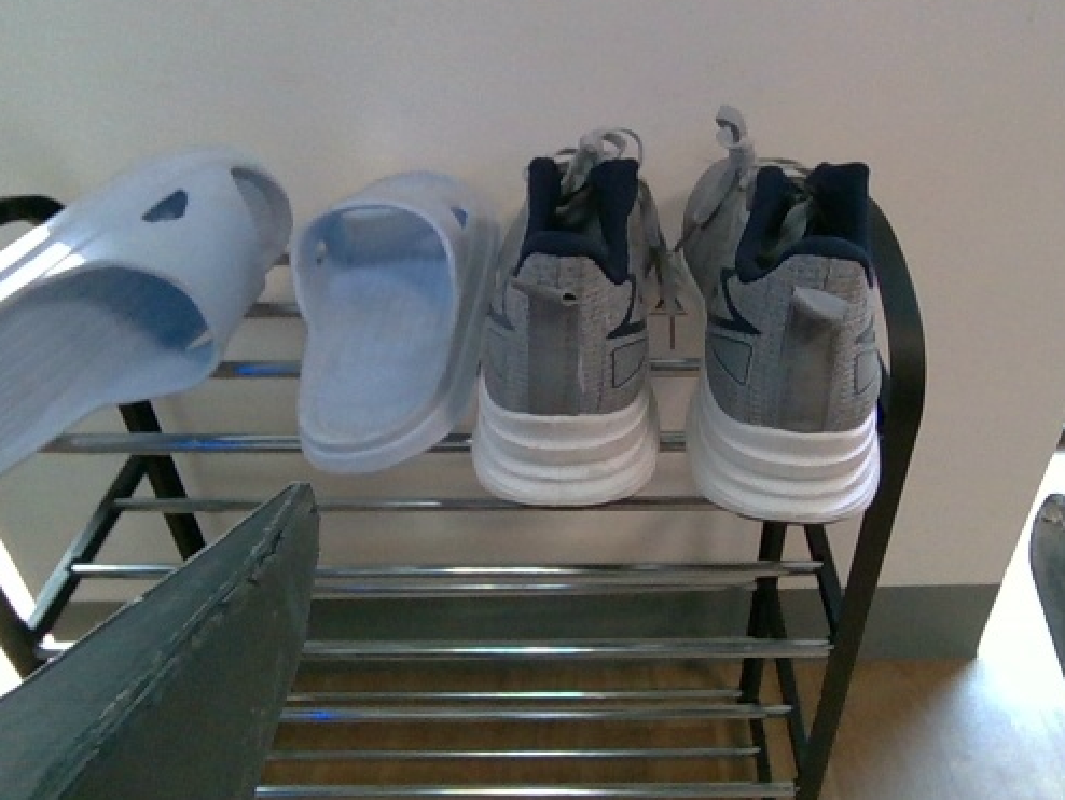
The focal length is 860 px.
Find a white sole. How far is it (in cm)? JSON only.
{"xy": [589, 458], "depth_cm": 34.7}
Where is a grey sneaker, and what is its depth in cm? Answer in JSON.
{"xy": [775, 236], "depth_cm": 32.7}
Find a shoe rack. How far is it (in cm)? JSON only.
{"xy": [512, 734], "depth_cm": 83.8}
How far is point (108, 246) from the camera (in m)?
0.35
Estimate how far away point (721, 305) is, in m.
0.32
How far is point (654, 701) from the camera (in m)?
0.85
